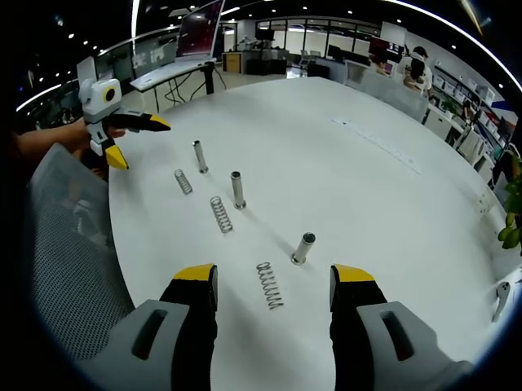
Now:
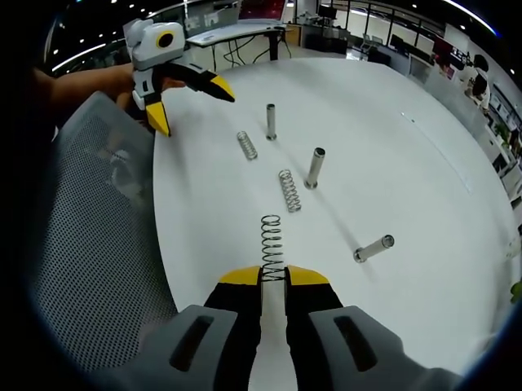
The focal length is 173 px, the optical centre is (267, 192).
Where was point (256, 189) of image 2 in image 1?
[194, 218]
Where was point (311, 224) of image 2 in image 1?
[245, 240]
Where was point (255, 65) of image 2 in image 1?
[192, 102]
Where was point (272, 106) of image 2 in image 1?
[198, 142]
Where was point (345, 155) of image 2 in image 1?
[272, 172]
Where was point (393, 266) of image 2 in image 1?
[338, 261]
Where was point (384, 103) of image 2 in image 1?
[314, 113]
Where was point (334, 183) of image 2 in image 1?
[263, 200]
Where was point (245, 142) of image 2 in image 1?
[181, 178]
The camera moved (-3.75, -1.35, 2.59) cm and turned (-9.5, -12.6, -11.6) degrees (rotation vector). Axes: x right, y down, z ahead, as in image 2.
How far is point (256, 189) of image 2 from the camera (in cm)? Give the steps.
Same point in image 1: (194, 218)
Lens distortion: too large to triangulate
Depth by eye ≈ 20.8 cm
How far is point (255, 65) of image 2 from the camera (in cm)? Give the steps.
Same point in image 1: (192, 102)
Lens distortion: too large to triangulate
Depth by eye ≈ 48.0 cm
